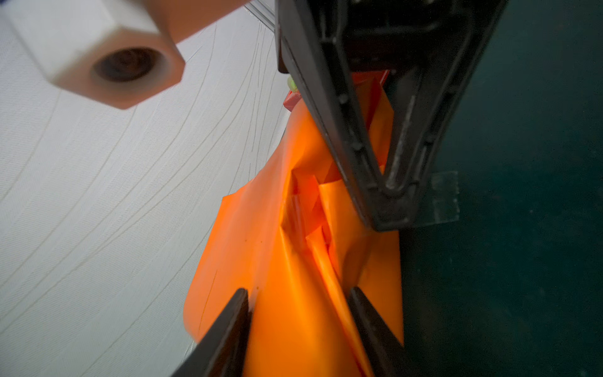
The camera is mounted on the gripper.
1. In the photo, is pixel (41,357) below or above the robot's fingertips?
below
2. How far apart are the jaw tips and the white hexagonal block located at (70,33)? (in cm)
10.9 centimeters
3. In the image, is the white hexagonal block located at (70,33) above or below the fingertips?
above
